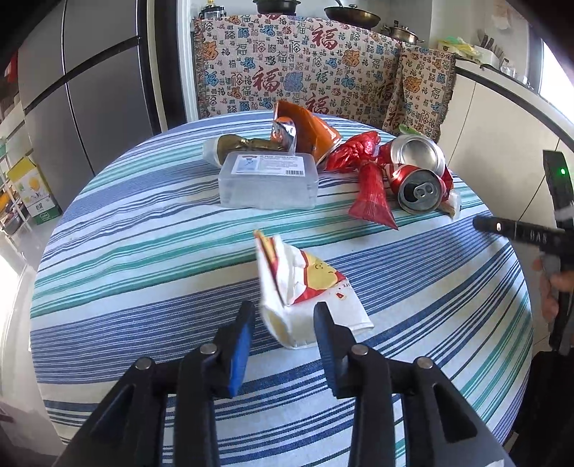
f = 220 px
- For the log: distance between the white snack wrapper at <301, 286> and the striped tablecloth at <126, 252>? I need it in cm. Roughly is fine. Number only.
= 15
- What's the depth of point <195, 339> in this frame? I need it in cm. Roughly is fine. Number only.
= 12
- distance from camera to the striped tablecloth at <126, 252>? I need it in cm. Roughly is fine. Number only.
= 16
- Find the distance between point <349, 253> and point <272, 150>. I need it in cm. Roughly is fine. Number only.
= 13
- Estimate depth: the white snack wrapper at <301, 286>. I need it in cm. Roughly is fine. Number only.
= 12
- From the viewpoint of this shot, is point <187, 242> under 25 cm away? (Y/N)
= Y
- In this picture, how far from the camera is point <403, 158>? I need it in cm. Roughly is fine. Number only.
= 20
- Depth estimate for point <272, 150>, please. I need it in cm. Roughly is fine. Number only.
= 20
